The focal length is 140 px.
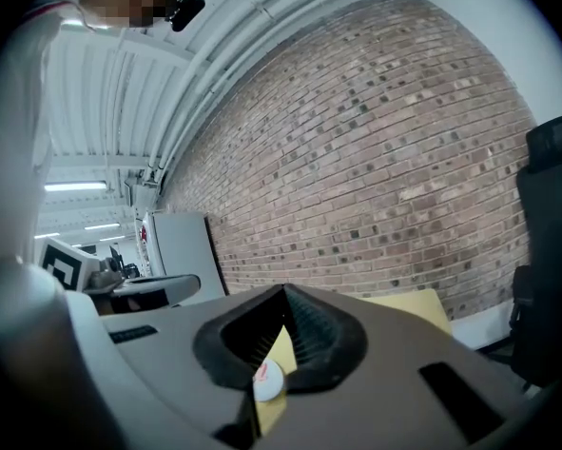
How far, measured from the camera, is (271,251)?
1.019 meters

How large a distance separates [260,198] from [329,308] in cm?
97.7

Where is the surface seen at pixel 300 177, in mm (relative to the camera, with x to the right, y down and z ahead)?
(111, -277, 800)

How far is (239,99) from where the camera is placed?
984mm

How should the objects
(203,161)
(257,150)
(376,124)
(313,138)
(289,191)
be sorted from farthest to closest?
1. (203,161)
2. (257,150)
3. (289,191)
4. (313,138)
5. (376,124)

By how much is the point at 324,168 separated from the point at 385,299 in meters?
0.666

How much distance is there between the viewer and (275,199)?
92.9 cm

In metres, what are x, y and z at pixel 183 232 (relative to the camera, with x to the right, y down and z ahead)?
(-0.936, 0.086, 1.223)

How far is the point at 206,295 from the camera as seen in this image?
127.1 centimetres

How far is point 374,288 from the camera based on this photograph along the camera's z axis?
653mm

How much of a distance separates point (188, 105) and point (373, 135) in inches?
65.77

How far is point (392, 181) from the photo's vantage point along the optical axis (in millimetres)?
535

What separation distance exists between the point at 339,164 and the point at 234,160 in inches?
34.00

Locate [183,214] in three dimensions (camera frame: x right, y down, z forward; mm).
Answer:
(-966, -89, 1254)

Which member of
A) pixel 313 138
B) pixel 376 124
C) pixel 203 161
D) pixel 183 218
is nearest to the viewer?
pixel 376 124

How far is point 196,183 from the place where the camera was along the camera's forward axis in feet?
5.182

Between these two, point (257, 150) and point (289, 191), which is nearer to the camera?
point (289, 191)

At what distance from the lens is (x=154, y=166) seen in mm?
1848

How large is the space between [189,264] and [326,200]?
130.7cm

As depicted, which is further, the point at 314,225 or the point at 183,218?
the point at 183,218

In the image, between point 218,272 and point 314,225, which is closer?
point 314,225

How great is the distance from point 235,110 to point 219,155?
447mm

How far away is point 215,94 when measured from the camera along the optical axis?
1070 mm
